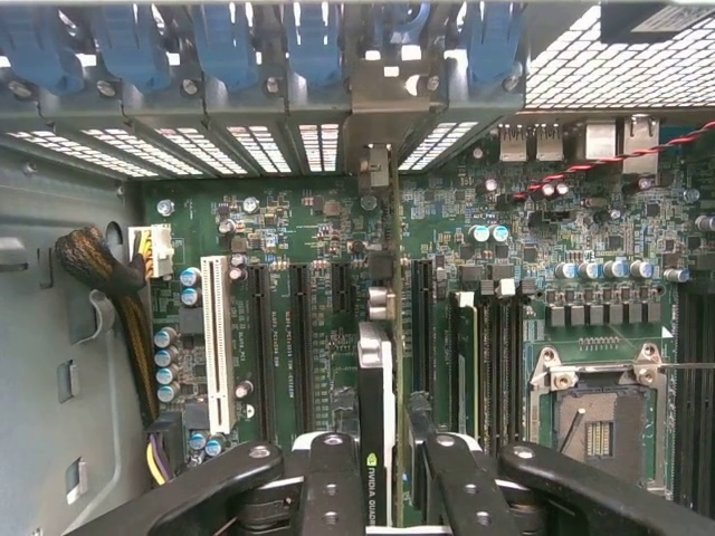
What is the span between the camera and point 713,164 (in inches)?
9.06

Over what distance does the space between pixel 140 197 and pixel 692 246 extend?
0.939 ft

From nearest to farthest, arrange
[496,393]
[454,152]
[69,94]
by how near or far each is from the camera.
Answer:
1. [69,94]
2. [454,152]
3. [496,393]

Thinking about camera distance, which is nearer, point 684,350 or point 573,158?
point 573,158

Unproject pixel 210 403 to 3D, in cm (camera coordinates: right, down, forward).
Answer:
(-7.0, 6.3, 21.2)

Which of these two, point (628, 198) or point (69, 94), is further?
point (628, 198)

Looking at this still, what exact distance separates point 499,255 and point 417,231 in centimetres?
4.5

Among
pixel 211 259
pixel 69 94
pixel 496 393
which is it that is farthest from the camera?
pixel 496 393

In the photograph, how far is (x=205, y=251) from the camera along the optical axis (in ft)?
0.717

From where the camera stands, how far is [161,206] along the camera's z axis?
0.215 m

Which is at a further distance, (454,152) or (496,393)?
(496,393)

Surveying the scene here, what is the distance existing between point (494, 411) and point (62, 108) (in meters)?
0.220

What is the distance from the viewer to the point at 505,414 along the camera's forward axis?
229mm

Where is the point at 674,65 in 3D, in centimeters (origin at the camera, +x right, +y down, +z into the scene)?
(10.5, -6.9, 14.3)

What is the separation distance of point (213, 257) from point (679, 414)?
25.9cm

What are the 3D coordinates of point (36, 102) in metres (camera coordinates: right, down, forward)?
(-0.079, -0.042, 0.107)

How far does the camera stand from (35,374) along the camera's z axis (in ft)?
0.475

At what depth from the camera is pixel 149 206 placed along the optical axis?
216mm

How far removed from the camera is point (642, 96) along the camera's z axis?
0.174 m

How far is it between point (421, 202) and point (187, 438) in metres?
0.167

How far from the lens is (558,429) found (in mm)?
232

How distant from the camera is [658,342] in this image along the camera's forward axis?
0.234 meters

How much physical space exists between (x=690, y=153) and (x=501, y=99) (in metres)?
0.175
